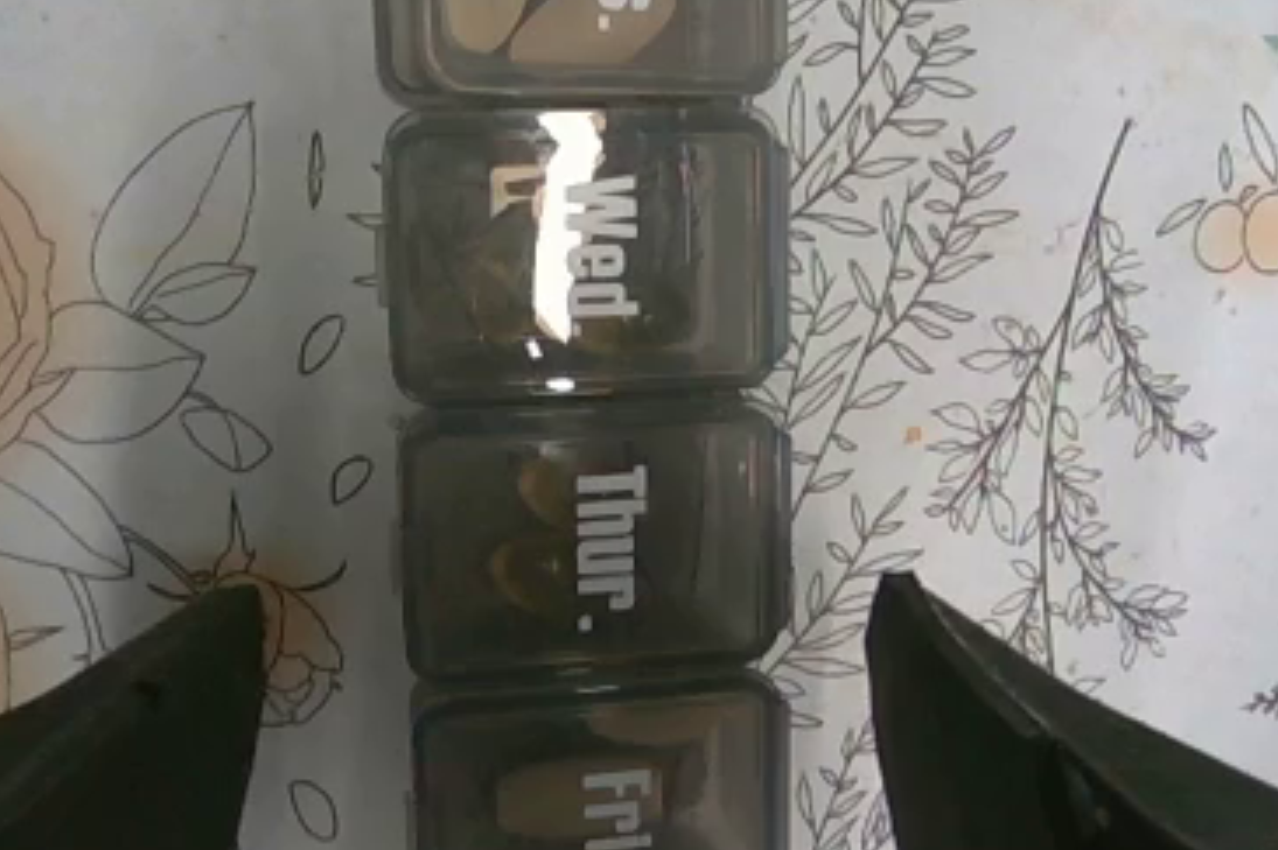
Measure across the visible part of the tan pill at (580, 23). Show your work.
Real size ≈ 1.4 cm
Endpoints: (520, 30), (670, 13)
Apparent size = sqrt((670 - 520)^2 + (30 - 13)^2) = 151 px
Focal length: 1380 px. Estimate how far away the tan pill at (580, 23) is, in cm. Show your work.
Distance from the camera = focal length * real size / apparent size = 1380 * 1.4 / 151 = 12.8 cm
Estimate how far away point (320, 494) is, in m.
0.15
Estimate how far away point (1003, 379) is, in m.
0.17
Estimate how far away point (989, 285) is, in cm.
16.5
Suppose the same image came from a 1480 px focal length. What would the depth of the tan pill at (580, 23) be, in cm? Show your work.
Distance from the camera = focal length * real size / apparent size = 1480 * 1.4 / 151 = 13.7 cm
